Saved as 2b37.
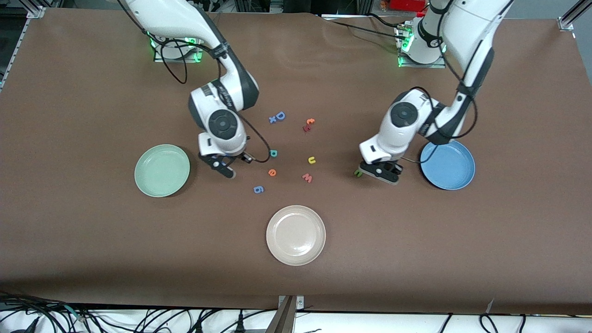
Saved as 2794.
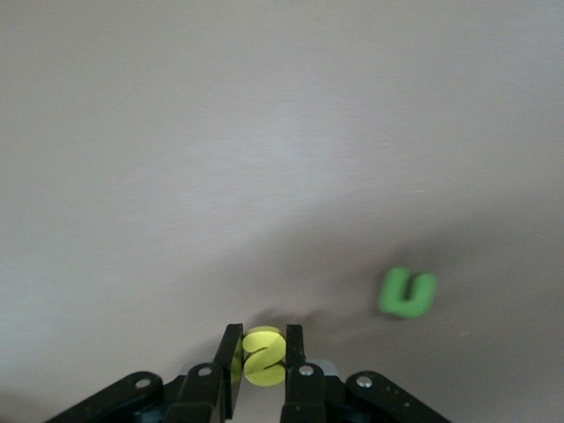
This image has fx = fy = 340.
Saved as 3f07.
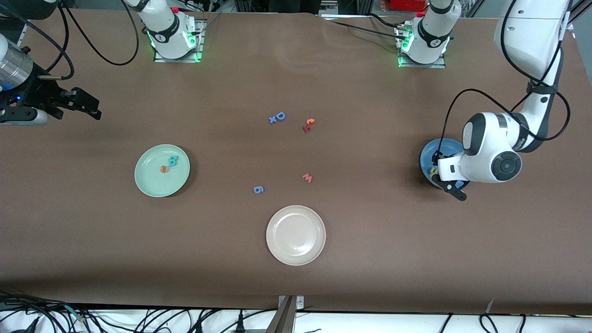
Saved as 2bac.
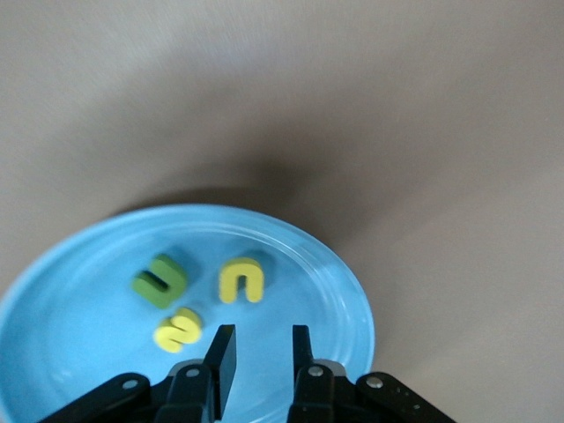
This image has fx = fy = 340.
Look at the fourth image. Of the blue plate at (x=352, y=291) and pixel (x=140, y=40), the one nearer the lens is pixel (x=140, y=40).
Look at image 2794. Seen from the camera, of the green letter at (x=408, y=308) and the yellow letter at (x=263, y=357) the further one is the green letter.
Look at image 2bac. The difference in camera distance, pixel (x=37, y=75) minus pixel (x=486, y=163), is -2.1 in.
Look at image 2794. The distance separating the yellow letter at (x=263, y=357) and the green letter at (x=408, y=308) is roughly 3.1 in.
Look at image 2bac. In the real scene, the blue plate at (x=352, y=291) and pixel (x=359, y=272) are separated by 1.0 in, point to point.
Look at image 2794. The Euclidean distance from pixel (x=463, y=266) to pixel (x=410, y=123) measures 3.1 in.
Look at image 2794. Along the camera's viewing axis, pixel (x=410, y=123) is 7.0 in out.
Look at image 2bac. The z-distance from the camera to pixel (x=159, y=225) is 6.5 in.
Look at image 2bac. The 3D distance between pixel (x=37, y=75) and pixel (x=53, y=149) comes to 1.2 in.
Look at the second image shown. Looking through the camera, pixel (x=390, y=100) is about 7.1 in away.
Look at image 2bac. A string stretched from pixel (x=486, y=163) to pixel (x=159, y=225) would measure 7.2 in.
